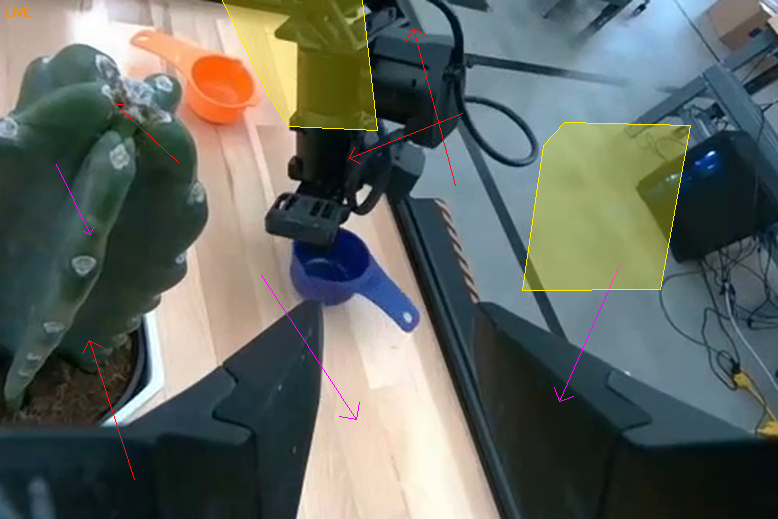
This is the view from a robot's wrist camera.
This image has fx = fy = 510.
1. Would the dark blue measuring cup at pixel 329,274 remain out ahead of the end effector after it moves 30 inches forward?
No.
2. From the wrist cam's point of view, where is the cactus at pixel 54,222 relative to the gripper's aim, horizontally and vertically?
3.1 inches left and 0.7 inches up in the end effector's frame.
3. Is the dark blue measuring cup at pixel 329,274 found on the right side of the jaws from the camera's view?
No.
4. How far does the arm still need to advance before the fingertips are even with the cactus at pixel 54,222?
0.5 inches ahead.
